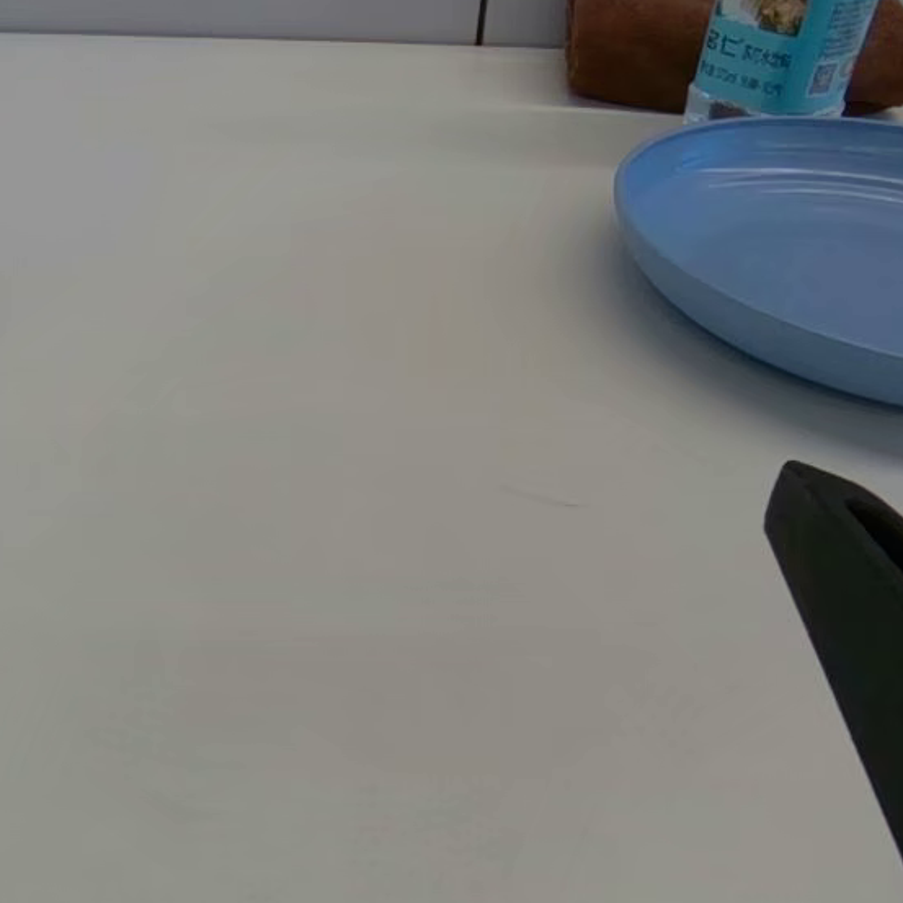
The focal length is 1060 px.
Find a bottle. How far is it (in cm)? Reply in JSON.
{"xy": [751, 67], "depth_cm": 45.2}
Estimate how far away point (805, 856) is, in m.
0.202
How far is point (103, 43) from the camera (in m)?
0.580
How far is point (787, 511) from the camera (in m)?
0.118
